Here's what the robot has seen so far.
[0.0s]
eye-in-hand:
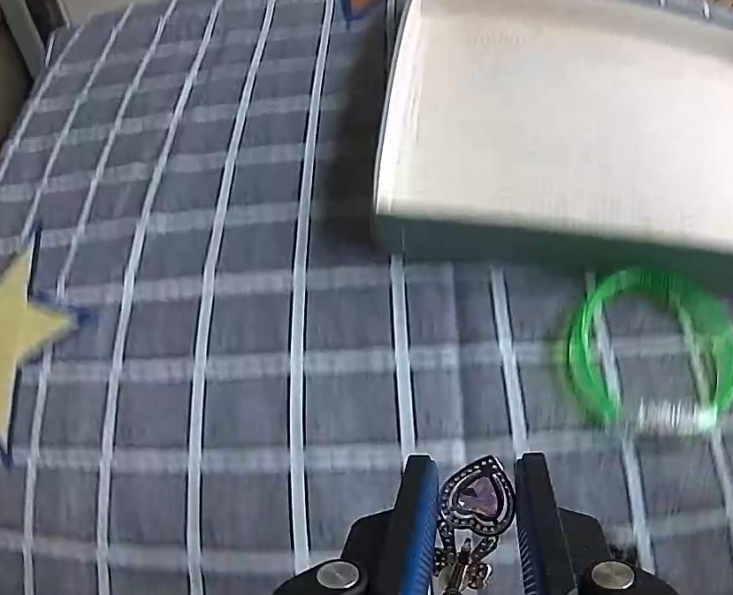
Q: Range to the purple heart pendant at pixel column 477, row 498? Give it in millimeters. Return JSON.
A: {"result_mm": 119}
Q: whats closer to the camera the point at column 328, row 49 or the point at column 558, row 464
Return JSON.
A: {"result": "point at column 558, row 464"}
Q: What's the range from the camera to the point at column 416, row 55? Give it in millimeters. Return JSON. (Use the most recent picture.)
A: {"result_mm": 312}
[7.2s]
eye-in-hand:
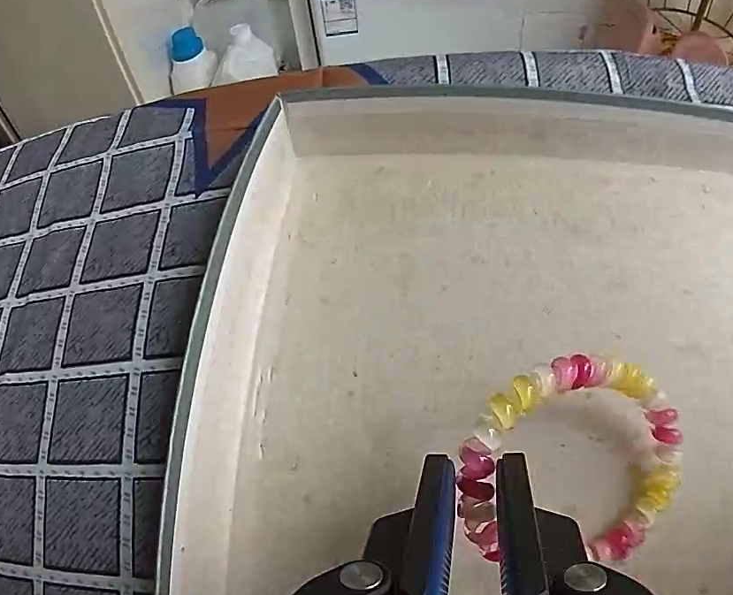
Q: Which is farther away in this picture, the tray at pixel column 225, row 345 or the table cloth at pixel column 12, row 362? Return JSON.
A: {"result": "table cloth"}
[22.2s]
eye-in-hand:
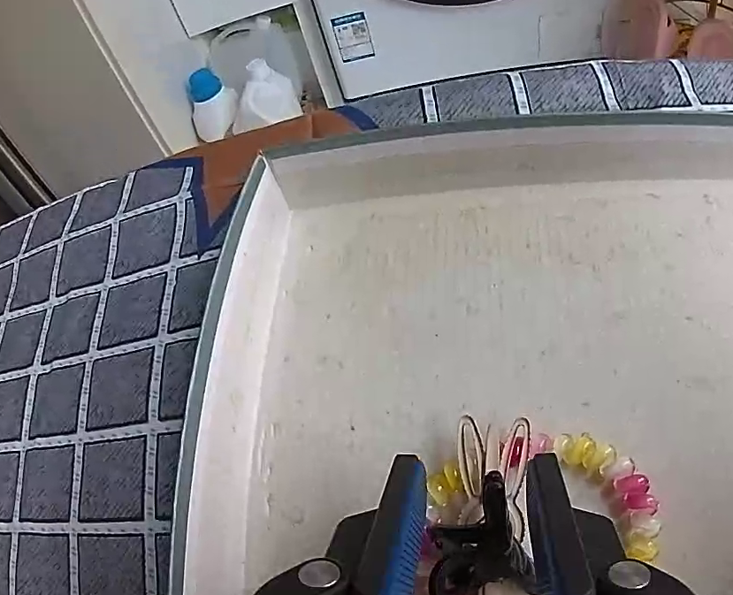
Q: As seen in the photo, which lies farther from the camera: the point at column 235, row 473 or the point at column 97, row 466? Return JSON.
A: {"result": "point at column 97, row 466"}
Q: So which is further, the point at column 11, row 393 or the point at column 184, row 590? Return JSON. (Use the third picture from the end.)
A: {"result": "point at column 11, row 393"}
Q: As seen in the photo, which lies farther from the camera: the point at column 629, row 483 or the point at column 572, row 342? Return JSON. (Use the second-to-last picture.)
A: {"result": "point at column 572, row 342"}
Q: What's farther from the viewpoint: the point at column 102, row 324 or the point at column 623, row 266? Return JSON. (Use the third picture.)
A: {"result": "point at column 102, row 324"}
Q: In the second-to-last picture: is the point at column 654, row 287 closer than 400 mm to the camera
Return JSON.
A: {"result": true}
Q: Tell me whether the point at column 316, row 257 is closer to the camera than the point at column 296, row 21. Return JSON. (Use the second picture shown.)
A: {"result": true}
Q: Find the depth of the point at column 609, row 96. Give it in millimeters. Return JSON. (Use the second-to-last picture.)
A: {"result_mm": 190}
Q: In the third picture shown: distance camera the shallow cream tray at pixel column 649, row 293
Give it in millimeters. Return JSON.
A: {"result_mm": 173}
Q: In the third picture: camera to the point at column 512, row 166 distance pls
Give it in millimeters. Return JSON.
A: {"result_mm": 207}
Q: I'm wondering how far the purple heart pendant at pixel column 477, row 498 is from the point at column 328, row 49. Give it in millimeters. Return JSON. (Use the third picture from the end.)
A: {"result_mm": 296}
